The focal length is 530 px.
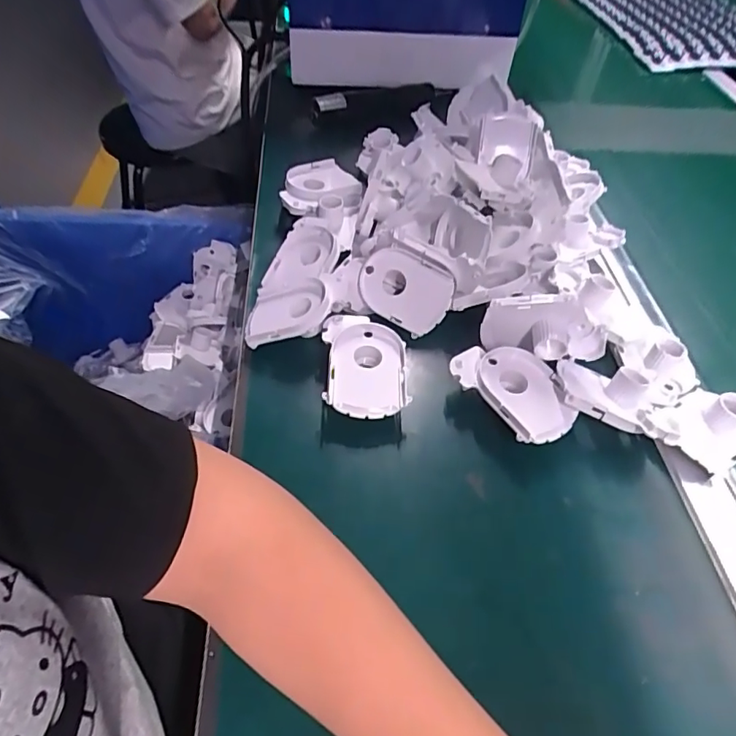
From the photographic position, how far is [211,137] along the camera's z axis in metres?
1.097

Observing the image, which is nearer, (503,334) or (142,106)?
(503,334)

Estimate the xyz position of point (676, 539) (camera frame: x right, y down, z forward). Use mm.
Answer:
(223, 124, 382)

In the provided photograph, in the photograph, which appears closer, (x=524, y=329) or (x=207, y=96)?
(x=524, y=329)

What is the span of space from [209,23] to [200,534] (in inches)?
33.72

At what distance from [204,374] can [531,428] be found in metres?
0.379

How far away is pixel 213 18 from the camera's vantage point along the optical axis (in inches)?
31.70

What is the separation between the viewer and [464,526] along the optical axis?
38.2cm

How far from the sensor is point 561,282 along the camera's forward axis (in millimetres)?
521

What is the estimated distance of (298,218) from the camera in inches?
21.84

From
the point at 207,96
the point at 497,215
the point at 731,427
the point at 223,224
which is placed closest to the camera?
the point at 731,427

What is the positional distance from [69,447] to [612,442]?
402 millimetres

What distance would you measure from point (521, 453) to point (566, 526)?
6.1 centimetres

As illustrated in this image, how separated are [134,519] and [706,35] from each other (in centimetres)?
118.1

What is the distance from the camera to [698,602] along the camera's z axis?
35.0 cm

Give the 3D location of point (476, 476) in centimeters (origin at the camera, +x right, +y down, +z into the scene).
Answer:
(8.3, 8.3, 40.4)

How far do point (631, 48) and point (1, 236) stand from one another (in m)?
1.054

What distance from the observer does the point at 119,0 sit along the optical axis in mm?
855

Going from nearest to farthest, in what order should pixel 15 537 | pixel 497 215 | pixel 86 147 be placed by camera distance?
1. pixel 15 537
2. pixel 497 215
3. pixel 86 147

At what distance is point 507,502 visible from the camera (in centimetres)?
38.8

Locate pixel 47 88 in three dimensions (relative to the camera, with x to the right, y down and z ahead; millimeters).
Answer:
(-771, -671, 1268)

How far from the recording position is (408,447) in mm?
427

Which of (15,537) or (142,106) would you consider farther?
(142,106)
